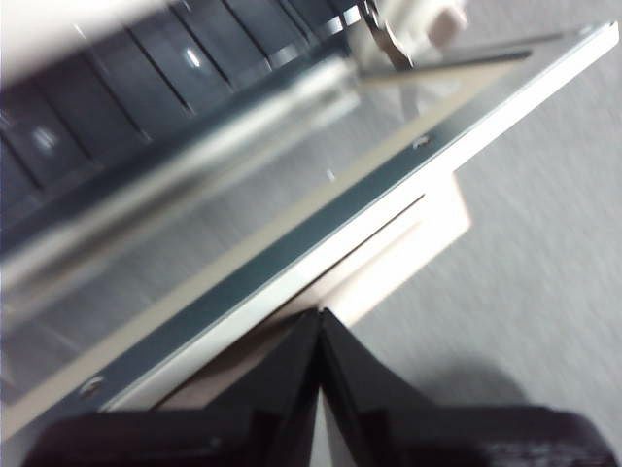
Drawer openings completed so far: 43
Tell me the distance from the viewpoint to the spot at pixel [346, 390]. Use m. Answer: Approximately 0.084 m
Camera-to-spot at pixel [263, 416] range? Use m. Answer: Approximately 0.065 m
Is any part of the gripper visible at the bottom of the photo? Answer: Yes, dark gripper parts can be seen at the bottom.
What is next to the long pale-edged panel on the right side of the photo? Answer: A plain grey surface is next to the panel.
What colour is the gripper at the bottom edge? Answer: Black
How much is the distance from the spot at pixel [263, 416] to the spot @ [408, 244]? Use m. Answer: Approximately 0.104 m
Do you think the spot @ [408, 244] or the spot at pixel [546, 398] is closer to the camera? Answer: The spot @ [408, 244]
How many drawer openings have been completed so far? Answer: 43 drawer openings have been completed so far.
